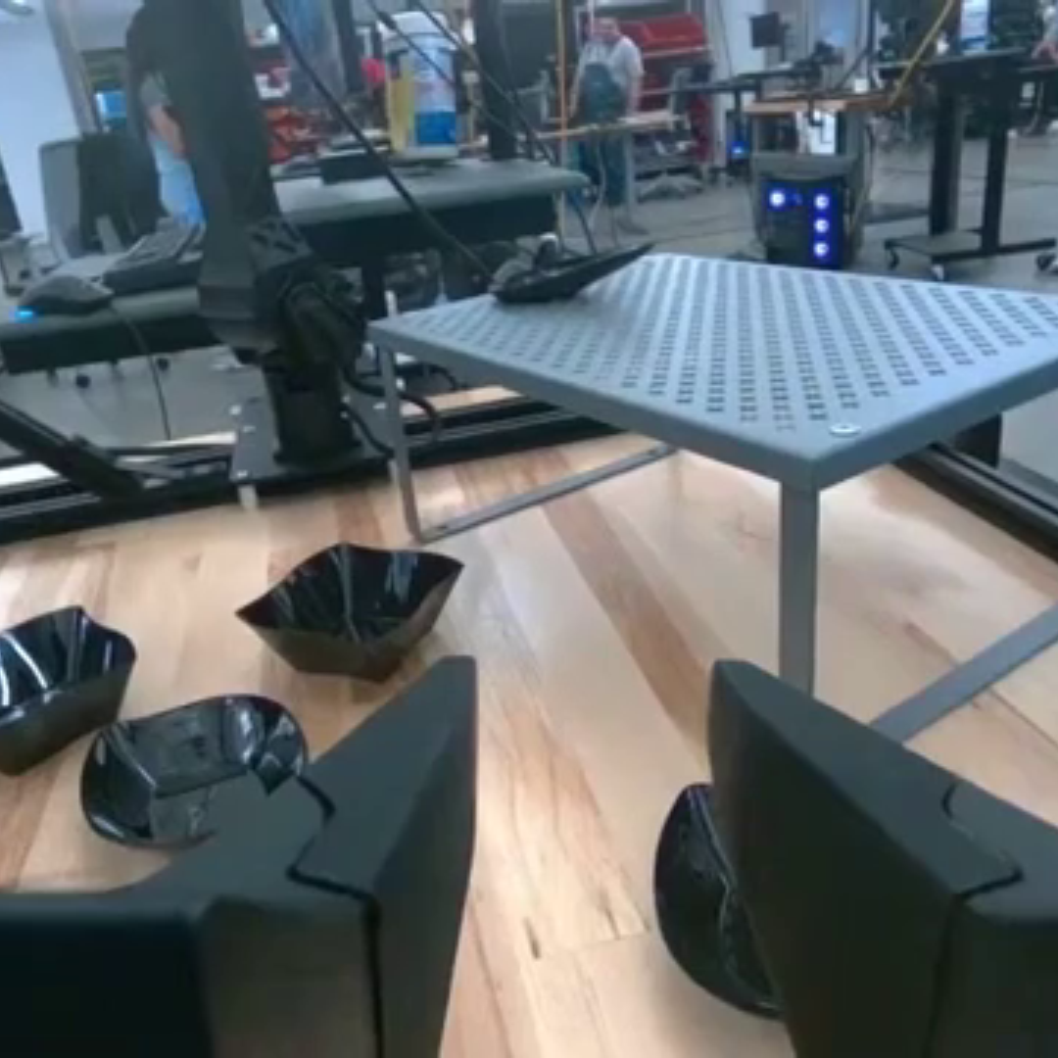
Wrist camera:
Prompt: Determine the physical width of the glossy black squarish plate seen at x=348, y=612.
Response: 9.1 cm

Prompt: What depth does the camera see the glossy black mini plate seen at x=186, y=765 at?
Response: 38.8 cm

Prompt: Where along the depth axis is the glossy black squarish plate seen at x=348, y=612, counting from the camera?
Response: 49.4 cm

